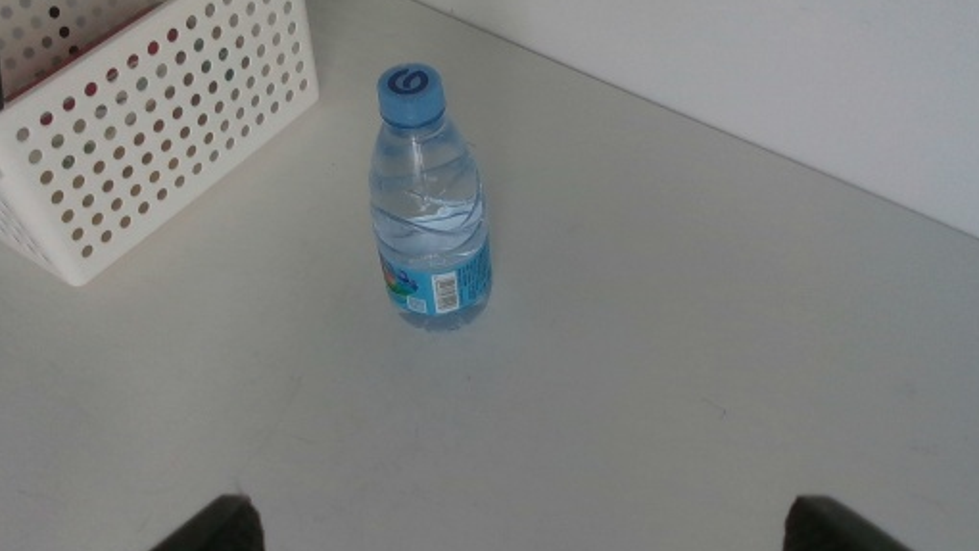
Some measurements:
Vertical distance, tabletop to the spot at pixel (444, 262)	2.8 inches
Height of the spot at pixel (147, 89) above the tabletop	4.3 inches
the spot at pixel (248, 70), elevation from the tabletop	2.9 inches
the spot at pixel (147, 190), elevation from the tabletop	1.7 inches
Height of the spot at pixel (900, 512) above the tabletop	0.0 inches
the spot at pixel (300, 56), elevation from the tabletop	2.1 inches
